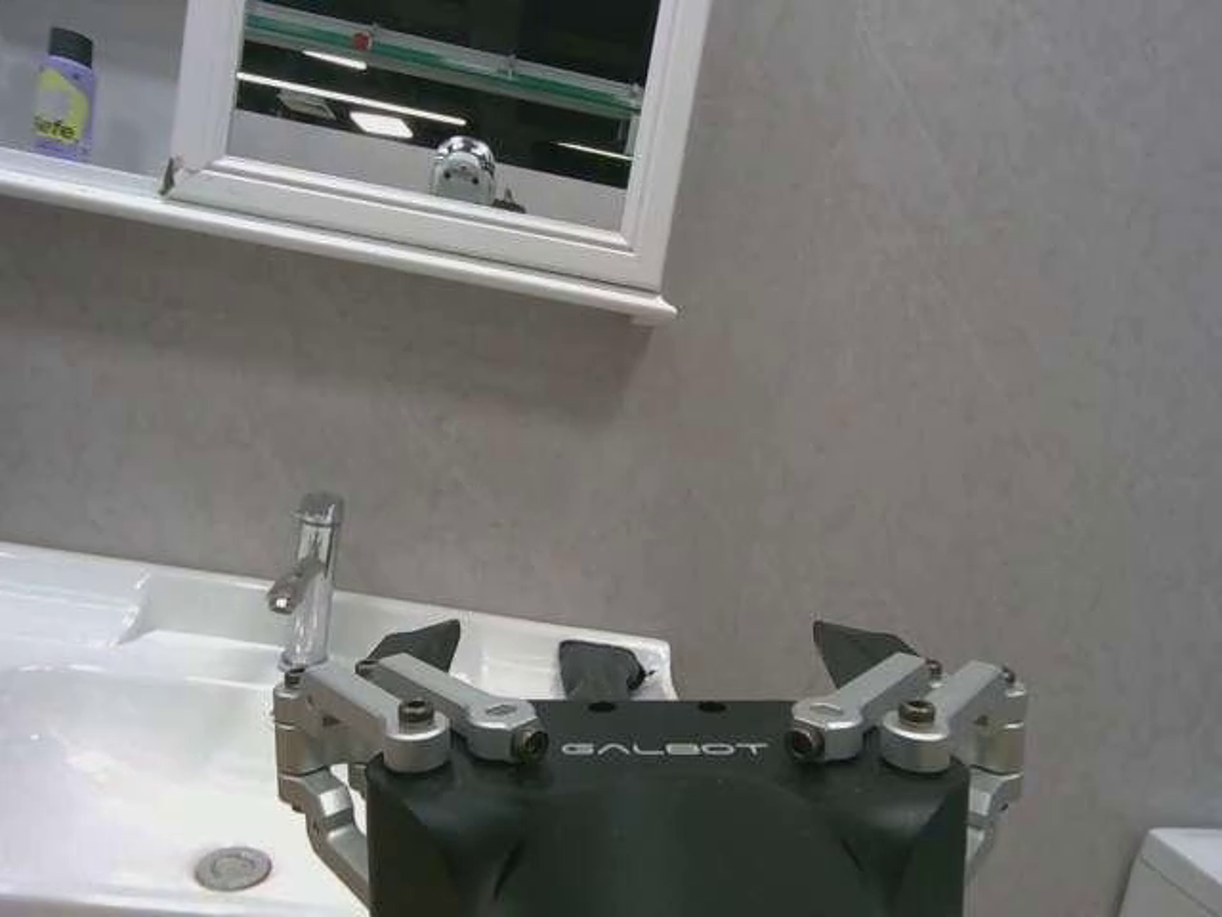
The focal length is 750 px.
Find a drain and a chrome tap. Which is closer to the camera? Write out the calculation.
Drain: pixel (231, 868), depth ≈ 59.9 cm
Chrome tap: pixel (302, 593), depth ≈ 68.0 cm
Compare the depths: 59.9 < 68.0
Answer: drain
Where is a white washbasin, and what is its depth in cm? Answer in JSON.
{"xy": [138, 667], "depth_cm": 71.3}
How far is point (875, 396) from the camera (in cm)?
78.7
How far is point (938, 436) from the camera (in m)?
0.797
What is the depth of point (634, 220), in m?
0.646
